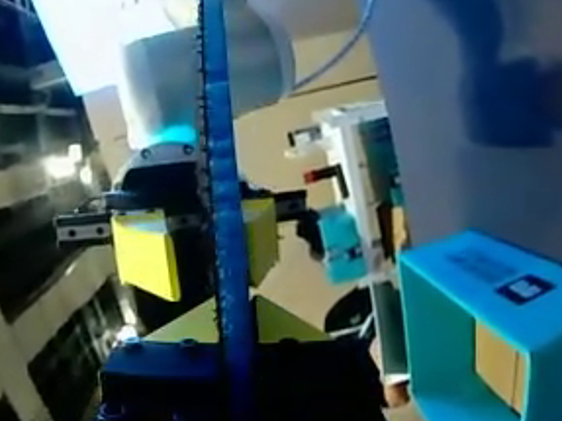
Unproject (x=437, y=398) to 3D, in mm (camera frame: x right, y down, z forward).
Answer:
(289, 354, 670)

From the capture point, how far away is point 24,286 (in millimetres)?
3993

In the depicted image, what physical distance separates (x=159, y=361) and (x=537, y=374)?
356 millimetres

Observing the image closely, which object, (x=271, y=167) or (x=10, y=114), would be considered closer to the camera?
(x=271, y=167)

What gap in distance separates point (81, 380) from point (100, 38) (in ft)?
14.958

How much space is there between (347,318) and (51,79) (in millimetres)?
4801

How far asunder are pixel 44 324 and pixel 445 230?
187.24 inches

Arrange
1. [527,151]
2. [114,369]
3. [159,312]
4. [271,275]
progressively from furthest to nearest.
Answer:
1. [271,275]
2. [527,151]
3. [159,312]
4. [114,369]

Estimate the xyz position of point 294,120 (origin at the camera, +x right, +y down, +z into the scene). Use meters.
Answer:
(0.075, -0.475, 2.161)

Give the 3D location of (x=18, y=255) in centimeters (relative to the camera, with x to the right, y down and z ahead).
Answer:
(-290.4, 62.2, 398.3)

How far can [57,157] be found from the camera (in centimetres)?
487.4

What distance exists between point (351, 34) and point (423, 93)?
1.510 m

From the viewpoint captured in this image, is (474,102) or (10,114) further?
(10,114)

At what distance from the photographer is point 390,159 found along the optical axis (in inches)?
74.30

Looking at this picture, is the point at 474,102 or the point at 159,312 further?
the point at 474,102

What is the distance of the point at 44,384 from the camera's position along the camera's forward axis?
3.889m

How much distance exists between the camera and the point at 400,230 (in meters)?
1.822

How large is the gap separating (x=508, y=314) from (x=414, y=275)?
29.2cm

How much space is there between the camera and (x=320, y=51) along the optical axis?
80.23 inches

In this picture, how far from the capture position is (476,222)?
626 millimetres

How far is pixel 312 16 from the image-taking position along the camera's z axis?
196.2 centimetres

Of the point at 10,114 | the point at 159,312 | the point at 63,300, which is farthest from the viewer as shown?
the point at 63,300

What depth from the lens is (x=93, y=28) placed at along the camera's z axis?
148.5 centimetres
